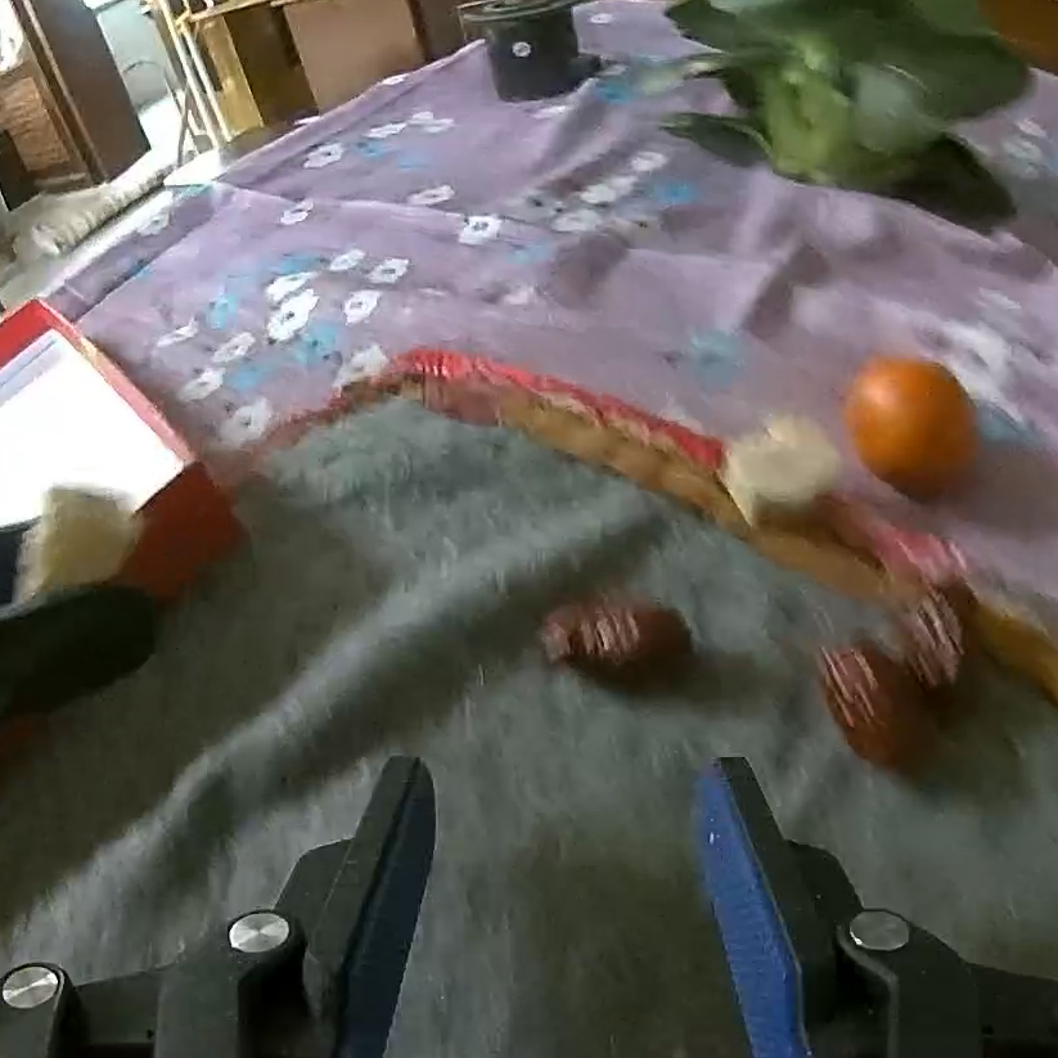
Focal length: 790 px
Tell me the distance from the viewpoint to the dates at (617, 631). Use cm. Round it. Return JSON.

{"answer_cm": 17}

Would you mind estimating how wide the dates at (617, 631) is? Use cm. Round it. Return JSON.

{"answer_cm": 2}

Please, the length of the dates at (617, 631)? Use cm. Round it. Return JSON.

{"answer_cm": 3}

